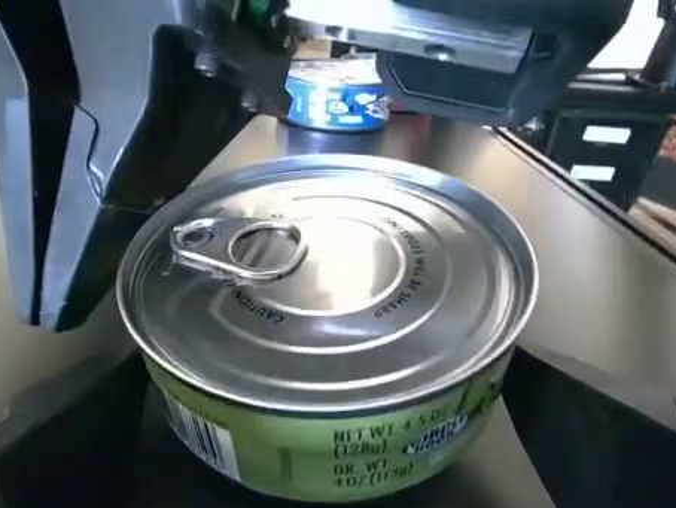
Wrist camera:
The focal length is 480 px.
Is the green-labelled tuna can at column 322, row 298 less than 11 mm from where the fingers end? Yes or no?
No
